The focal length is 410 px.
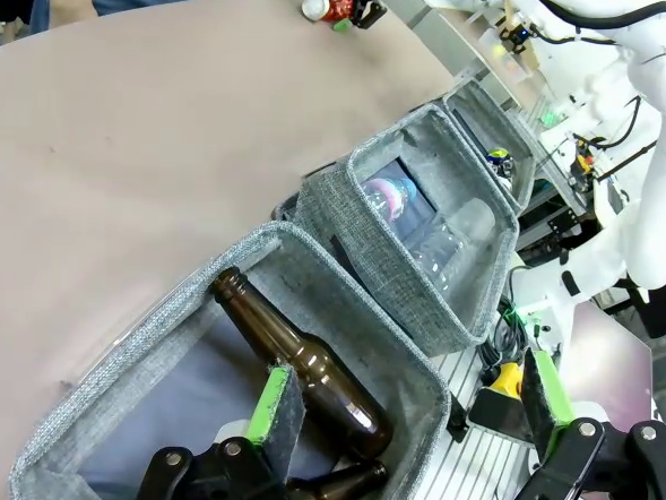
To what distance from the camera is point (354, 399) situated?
1.000 feet

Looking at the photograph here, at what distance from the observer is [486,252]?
0.552 meters

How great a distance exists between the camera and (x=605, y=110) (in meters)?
1.418

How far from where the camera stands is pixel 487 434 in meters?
0.656

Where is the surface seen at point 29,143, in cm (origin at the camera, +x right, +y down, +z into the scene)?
(-27.5, -9.8, 29.2)

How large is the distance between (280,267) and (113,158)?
0.619ft

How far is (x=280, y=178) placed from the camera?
44.9 cm

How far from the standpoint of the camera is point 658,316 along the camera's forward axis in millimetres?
1870

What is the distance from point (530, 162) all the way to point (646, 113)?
1.574 m

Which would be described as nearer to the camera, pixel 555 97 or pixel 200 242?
pixel 200 242

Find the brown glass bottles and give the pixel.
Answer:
[301, 361]

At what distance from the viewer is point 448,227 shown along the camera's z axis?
22.76 inches

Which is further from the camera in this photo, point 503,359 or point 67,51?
point 503,359

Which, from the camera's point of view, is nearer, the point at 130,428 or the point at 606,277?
the point at 130,428

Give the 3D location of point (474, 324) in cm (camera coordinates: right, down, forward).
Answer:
(14.4, 7.5, 39.7)

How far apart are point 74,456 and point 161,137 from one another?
302 millimetres

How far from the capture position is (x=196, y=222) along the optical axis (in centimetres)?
36.5

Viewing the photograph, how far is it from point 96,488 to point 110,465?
21 mm
